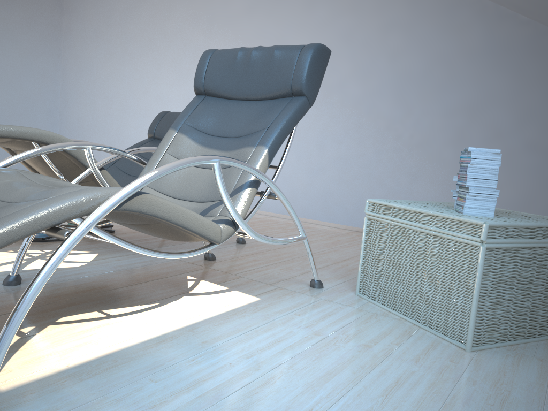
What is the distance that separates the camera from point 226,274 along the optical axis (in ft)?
8.75

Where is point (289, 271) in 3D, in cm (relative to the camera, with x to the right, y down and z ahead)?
(10, 40, 286)

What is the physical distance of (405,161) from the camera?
444cm

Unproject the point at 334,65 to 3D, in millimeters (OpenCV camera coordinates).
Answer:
(608, -1414, 4794)

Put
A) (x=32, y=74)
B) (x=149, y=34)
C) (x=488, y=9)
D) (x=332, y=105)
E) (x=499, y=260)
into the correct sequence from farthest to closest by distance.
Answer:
(x=32, y=74)
(x=149, y=34)
(x=332, y=105)
(x=488, y=9)
(x=499, y=260)

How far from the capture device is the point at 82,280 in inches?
91.2

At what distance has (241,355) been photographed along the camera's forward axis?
1.63m

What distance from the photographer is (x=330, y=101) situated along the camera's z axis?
4.83m

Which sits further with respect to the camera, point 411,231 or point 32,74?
point 32,74

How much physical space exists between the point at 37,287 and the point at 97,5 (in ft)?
21.8

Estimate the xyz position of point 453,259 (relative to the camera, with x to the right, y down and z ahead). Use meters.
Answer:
(0.73, 0.22, 1.93)

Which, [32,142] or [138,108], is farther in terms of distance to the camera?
[138,108]

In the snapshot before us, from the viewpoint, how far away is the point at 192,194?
7.14 ft

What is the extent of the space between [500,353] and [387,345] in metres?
0.45

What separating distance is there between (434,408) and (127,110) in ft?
19.7

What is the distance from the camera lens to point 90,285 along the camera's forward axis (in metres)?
2.25

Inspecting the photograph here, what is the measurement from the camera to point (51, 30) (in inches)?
280

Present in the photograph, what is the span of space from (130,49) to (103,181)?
15.8ft

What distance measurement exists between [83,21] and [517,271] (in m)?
6.97

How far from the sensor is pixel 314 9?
4.89 m

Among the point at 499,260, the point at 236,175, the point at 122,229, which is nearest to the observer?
the point at 499,260

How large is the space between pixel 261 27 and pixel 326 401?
15.3 feet

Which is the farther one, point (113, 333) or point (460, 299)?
point (460, 299)
